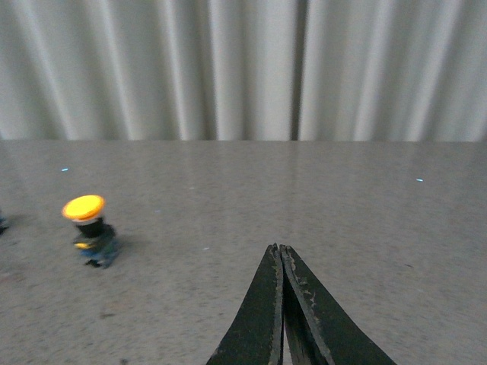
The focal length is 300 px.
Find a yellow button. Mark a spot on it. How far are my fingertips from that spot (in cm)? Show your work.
Where the fingertips would meet: at (267, 254), depth ≈ 10.0 cm
Yellow button: at (81, 208), depth ≈ 30.6 cm
Ahead = object depth − fingertip depth = 30.6 − 10.0 = 20.6 cm
Right of the fingertips ≈ -17.3 cm
Down from the fingertips ≈ 0.1 cm
Straight-line distance = √(ahead² + right² + down²) = √(20.6² + (-17.3)² + 0.1²) = 26.9 cm
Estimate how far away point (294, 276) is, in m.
0.08
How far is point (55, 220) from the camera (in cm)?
41.1
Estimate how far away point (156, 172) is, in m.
0.52
